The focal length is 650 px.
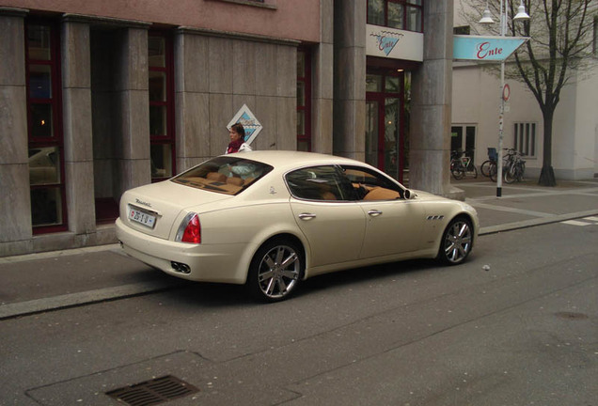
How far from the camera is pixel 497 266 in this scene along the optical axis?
364 inches

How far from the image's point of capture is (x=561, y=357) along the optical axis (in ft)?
17.9

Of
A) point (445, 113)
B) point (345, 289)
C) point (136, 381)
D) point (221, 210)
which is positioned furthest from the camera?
point (445, 113)

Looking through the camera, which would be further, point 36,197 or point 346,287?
point 36,197

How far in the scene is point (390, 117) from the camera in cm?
1742

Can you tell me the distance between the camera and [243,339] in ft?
19.2

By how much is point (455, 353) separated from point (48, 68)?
7.50 meters

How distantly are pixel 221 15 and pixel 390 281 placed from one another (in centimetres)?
606

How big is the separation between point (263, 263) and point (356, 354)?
179 cm

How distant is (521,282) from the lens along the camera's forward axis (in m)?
8.25

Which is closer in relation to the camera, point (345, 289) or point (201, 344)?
point (201, 344)

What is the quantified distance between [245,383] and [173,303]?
7.89 feet

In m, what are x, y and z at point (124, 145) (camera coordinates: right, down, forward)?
(-2.89, -0.96, 10.77)

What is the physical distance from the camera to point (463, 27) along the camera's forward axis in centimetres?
2780

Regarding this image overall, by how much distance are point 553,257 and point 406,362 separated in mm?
5493

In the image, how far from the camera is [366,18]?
14.9m

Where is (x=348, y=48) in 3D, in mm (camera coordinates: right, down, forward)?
(1101, -3450, 14523)

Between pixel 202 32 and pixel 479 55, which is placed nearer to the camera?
pixel 202 32

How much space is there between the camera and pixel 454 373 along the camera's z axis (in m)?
5.07

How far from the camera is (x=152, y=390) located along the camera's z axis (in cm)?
472

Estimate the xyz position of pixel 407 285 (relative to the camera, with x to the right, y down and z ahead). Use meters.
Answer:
(1.34, 1.02, 8.04)

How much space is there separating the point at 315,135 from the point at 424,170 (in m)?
4.62

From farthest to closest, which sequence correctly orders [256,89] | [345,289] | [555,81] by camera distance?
[555,81] → [256,89] → [345,289]
